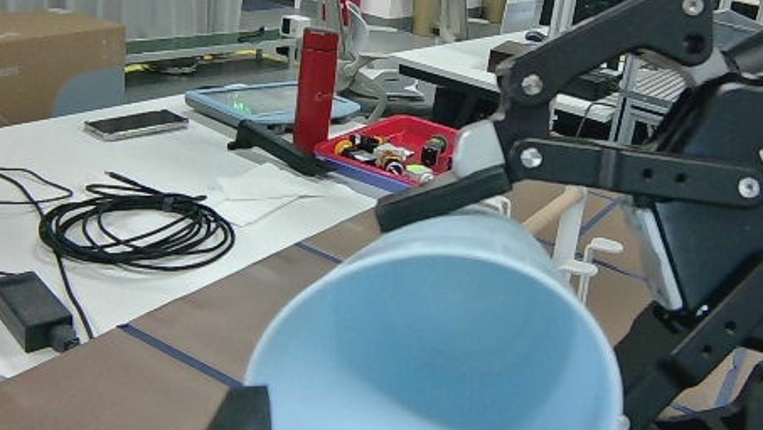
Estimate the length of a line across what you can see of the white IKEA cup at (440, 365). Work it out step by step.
Actual size ~ 8.0 cm
Edge pixels: (250, 365), (615, 365)
Size in the image = 615 - 250 = 365 px
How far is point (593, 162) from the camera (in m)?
0.23
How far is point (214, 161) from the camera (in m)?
1.29
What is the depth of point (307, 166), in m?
1.29
